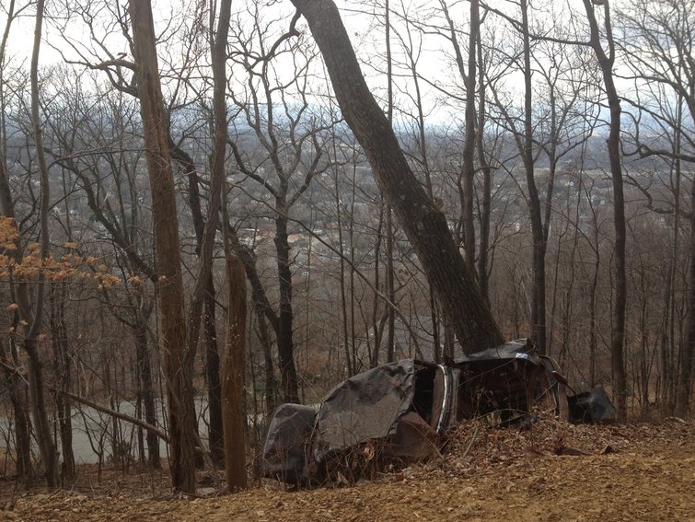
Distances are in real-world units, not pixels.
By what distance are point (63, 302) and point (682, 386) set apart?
13.4 m

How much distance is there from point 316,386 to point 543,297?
19.4 feet

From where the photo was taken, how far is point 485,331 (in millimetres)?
7755

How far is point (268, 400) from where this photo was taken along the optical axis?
47.7 ft

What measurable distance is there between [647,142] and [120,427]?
1743cm

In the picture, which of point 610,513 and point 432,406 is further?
point 432,406

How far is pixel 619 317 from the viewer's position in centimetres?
1144

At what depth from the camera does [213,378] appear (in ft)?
46.9

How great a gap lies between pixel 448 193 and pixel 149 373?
30.3 ft

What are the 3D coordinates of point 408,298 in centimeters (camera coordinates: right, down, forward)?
(222, 138, 2364)

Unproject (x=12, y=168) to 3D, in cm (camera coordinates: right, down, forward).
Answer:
(-805, -223, 1563)

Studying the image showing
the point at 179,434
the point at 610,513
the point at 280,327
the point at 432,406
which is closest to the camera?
the point at 610,513

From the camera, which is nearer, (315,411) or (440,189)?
(315,411)

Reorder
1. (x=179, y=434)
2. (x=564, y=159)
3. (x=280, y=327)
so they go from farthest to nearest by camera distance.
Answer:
(x=564, y=159)
(x=280, y=327)
(x=179, y=434)

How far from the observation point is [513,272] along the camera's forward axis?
72.4 feet

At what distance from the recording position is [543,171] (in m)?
23.4

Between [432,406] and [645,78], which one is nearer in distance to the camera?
[432,406]

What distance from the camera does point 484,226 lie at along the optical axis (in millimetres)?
15228

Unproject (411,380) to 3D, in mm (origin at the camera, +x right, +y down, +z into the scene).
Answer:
(598, 1126, 6085)

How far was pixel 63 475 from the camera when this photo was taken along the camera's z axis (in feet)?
44.8

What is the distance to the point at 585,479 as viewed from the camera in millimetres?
3954

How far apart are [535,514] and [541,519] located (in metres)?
0.08

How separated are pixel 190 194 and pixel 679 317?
1537 cm
